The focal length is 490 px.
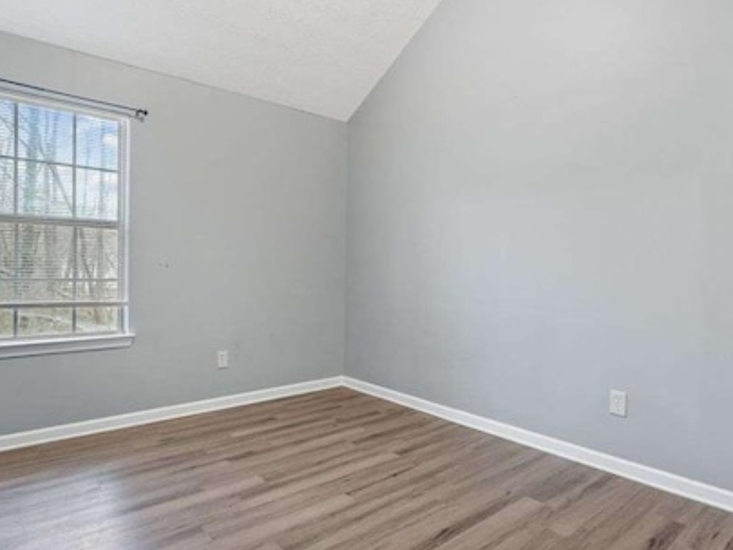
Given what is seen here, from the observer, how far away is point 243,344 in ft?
12.2

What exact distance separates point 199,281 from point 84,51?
157cm

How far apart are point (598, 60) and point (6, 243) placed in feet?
11.4

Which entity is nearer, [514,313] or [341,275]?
[514,313]

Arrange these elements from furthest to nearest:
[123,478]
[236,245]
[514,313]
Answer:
[236,245] → [514,313] → [123,478]

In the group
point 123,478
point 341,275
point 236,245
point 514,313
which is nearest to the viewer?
point 123,478

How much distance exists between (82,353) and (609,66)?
3478mm

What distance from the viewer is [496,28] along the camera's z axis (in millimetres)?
3149

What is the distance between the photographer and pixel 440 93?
3.52m

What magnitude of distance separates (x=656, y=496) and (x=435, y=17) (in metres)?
3.30

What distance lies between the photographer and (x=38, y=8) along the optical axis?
2.65 meters

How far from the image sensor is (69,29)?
2802mm

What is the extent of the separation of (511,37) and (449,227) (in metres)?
1.26

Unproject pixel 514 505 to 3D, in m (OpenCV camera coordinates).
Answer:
(0.68, 1.06, 2.23)

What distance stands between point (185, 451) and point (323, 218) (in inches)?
84.4

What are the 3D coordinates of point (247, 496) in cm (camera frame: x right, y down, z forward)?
(-55, 102, 224)

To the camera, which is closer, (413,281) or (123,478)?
(123,478)

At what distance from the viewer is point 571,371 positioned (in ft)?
9.19

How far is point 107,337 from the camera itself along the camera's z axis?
3.08 metres

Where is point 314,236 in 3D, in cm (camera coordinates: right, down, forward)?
(-44, -33, 410)

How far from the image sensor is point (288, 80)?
3668mm

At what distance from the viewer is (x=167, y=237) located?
130 inches
